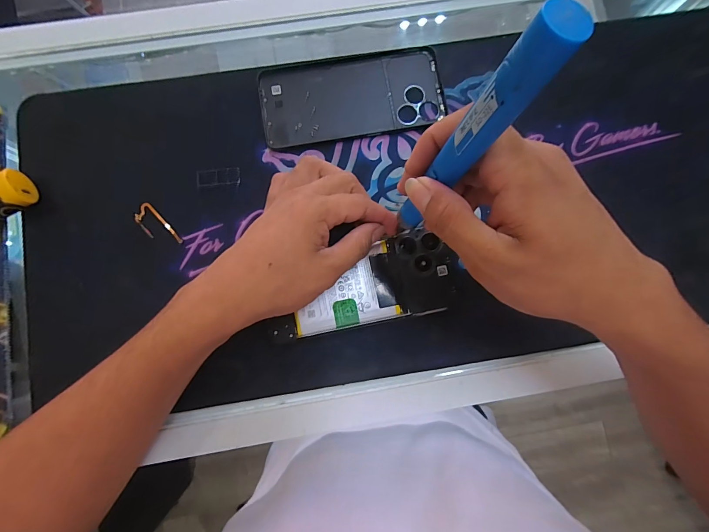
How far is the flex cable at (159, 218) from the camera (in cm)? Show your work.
Endpoints: (142, 203), (181, 244)
Actual span ≈ 4.9 cm
Apparent span = √((181 − 142)² + (244 − 203)²) = 57 px
Focal length ≈ 340 px
Distance = focal length × actual span / apparent span = 340 × 4.9 / 57 = 29.2 cm
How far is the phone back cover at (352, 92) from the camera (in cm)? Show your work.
Endpoints: (261, 111), (441, 84)
Actual span ≈ 16.7 cm
Apparent span = √((441 − 261)² + (111 − 84)²) = 182 px
Distance = focal length × actual span / apparent span = 340 × 16.7 / 182 = 31.2 cm
